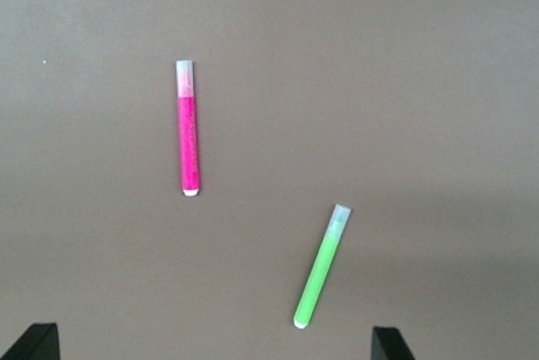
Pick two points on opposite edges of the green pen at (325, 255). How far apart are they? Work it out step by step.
Physical size ≈ 13.3 cm
Edge pixels: (298, 328), (344, 206)
Size in pixels = √((344 − 298)² + (328 − 206)²) = 130 px
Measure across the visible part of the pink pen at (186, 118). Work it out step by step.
Physical size ≈ 13.1 cm
Edge pixels: (183, 60), (191, 194)
Size in pixels = √((191 − 183)² + (194 − 60)²) = 134 px
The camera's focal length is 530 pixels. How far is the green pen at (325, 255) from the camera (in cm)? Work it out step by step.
Distance from the camera = focal length × physical size / size in pixels = 530 × 13.3 / 130 = 54.2 cm
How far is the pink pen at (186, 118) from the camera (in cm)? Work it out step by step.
Distance from the camera = focal length × physical size / size in pixels = 530 × 13.1 / 134 = 51.8 cm
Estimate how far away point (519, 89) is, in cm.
51.1
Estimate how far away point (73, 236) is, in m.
0.541
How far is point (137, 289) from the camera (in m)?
0.545
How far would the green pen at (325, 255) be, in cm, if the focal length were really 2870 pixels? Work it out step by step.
Distance from the camera = focal length × physical size / size in pixels = 2870 × 13.3 / 130 = 293.6 cm
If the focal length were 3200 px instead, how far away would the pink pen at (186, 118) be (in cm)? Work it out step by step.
Distance from the camera = focal length × physical size / size in pixels = 3200 × 13.1 / 134 = 312.8 cm
